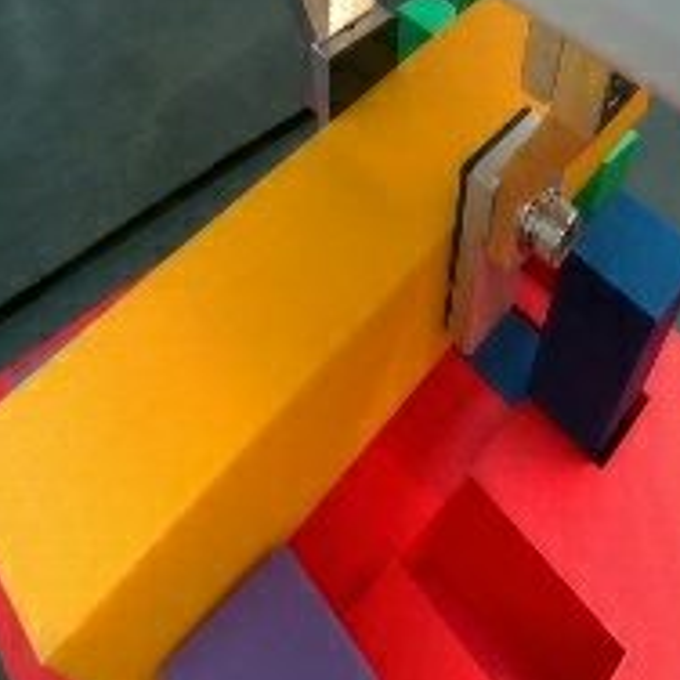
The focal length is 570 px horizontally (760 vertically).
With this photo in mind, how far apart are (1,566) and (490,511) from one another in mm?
143

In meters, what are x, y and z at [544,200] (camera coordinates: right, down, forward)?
(0.039, -0.020, 0.105)

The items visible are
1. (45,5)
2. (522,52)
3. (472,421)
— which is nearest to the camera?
(522,52)

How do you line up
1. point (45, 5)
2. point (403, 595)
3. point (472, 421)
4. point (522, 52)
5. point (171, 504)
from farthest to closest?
point (45, 5), point (472, 421), point (403, 595), point (522, 52), point (171, 504)

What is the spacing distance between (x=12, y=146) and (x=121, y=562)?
0.895 feet

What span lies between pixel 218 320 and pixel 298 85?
0.295 metres

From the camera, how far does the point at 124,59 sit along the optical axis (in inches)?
12.72

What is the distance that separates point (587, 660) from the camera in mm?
172

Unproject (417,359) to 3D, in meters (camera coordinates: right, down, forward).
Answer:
(0.018, 0.004, 0.133)

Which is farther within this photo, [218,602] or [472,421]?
[472,421]

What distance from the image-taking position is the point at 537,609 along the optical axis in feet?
0.603

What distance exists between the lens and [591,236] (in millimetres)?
162

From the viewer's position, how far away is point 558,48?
3.66 inches

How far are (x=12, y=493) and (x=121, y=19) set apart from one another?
285mm

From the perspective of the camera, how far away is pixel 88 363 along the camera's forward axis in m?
0.100

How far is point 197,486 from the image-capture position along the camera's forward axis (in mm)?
89

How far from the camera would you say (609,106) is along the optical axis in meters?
0.092

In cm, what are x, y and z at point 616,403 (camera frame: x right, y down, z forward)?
(8.5, 1.5, 16.8)

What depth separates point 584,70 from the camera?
0.091 m

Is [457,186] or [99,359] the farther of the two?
[457,186]

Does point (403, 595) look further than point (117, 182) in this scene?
No

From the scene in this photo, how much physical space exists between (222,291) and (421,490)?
4.40 inches

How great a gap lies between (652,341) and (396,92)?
91 millimetres
